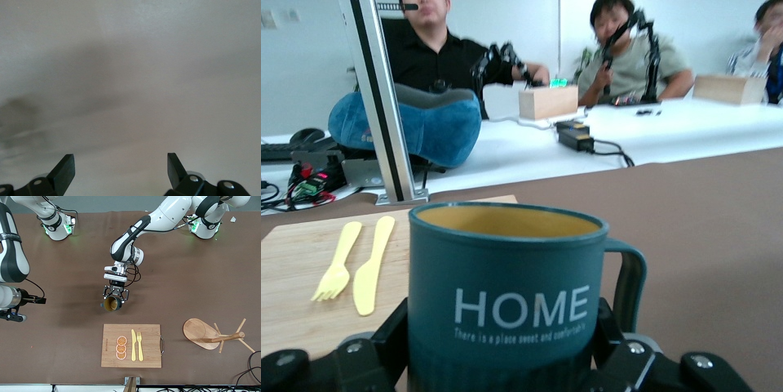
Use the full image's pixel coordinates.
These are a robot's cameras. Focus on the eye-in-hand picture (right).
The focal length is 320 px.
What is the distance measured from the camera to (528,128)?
99.5 centimetres

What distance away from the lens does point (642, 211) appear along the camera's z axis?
0.446 metres

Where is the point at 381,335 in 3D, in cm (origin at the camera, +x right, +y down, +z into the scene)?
(-5.4, 5.1, 11.8)

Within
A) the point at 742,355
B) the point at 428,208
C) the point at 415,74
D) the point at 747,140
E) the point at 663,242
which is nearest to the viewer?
the point at 428,208

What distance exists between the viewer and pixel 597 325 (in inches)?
4.91

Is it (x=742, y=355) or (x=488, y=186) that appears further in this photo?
(x=488, y=186)

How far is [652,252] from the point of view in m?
0.358

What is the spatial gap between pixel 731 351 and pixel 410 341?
24.4cm

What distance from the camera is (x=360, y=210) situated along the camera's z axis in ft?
1.537

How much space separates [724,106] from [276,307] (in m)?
1.378

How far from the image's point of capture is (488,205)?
159mm

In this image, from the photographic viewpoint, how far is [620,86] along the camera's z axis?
1.680 meters

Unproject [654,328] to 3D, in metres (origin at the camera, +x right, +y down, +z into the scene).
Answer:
(0.108, 0.108, 0.262)

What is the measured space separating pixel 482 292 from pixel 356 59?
1.407 ft

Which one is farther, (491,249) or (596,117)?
(596,117)

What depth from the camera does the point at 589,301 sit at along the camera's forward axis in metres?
0.109

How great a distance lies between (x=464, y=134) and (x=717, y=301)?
49.0cm
